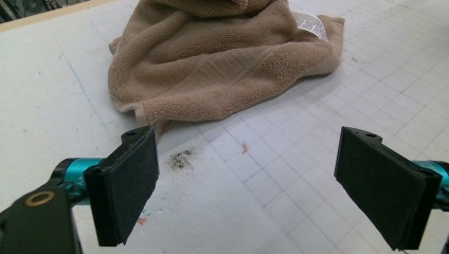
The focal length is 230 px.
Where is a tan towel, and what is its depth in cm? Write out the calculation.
Position in the image: (211, 55)
Opposite edges: (112, 62), (338, 62)
Size in the image = 338 − 112 = 226 px
Physical size ≈ 23.6 cm
Depth = focal length × physical size / size in the image = 230 × 23.6 / 226 = 24.0 cm
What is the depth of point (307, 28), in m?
0.272
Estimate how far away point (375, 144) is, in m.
0.081
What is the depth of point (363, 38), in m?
0.308
